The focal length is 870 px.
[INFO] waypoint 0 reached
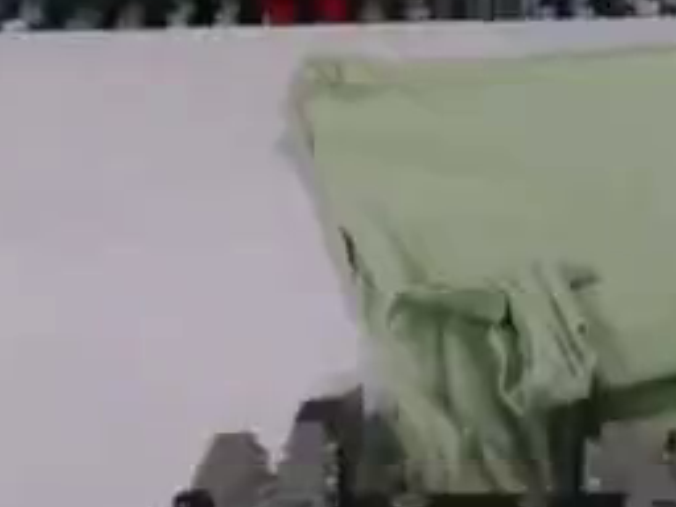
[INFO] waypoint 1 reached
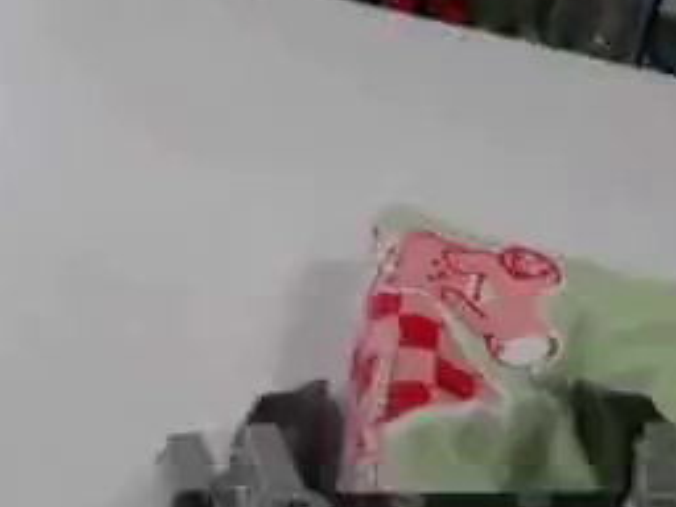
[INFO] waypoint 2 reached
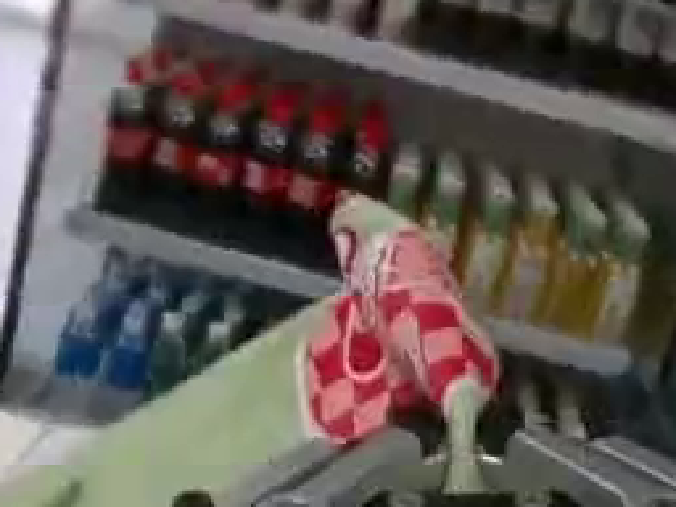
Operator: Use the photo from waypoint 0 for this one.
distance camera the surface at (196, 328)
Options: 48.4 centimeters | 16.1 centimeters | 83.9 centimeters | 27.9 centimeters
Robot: 27.9 centimeters
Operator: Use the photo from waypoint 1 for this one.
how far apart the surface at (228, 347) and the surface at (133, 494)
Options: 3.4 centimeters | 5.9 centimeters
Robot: 5.9 centimeters
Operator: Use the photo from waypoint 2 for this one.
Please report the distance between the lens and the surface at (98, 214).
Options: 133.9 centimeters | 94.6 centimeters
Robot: 133.9 centimeters
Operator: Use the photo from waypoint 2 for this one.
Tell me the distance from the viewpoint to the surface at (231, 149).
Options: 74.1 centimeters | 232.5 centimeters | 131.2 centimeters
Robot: 131.2 centimeters
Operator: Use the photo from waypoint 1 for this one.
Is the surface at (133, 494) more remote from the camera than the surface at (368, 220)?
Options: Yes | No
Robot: No
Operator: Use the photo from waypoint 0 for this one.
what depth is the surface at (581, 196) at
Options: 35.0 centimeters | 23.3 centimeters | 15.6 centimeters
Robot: 35.0 centimeters
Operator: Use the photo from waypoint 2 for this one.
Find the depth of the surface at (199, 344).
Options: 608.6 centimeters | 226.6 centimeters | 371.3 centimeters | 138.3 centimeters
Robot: 138.3 centimeters
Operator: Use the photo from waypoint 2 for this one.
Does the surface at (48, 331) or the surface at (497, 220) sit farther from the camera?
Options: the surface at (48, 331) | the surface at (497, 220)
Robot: the surface at (48, 331)
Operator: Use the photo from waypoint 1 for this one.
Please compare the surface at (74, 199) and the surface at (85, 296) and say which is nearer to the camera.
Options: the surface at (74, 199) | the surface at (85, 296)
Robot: the surface at (85, 296)
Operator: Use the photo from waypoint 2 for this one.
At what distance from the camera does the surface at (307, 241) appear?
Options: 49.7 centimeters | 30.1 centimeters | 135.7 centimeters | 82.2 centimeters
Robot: 135.7 centimeters
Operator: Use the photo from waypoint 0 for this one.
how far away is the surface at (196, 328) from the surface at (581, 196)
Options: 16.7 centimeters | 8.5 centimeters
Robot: 16.7 centimeters
